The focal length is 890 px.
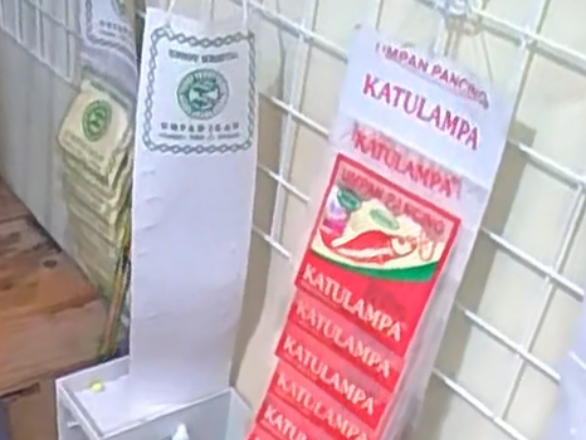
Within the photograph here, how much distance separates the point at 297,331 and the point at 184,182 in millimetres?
139

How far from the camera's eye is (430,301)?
0.546m

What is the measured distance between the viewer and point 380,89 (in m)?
0.549

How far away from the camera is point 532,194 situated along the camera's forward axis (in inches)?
20.16

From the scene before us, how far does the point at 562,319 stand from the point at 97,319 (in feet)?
1.698

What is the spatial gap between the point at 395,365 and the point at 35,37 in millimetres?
590

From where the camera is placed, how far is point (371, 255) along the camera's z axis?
569 mm

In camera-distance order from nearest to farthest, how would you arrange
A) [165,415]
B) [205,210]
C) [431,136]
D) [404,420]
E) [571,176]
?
[571,176] < [431,136] < [404,420] < [205,210] < [165,415]

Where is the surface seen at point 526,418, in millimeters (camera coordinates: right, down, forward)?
(147, 125, 560)

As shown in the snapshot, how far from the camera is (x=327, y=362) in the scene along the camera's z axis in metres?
0.609

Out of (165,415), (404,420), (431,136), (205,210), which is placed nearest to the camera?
(431,136)

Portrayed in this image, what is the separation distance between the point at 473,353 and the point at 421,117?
15.9 cm

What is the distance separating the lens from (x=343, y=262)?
58.3cm

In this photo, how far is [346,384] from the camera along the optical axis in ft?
1.973

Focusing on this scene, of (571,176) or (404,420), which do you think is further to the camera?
(404,420)

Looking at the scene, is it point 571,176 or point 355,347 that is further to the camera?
point 355,347

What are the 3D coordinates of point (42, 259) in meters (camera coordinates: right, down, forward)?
(-0.278, 0.044, 0.984)

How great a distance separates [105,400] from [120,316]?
0.320ft

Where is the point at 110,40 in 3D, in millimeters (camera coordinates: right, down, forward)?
(-164, -159, 814)

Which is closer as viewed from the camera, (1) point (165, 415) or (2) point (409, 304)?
(2) point (409, 304)

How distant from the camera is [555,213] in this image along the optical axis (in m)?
0.505

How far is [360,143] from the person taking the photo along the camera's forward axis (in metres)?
0.569

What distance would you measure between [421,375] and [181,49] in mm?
265
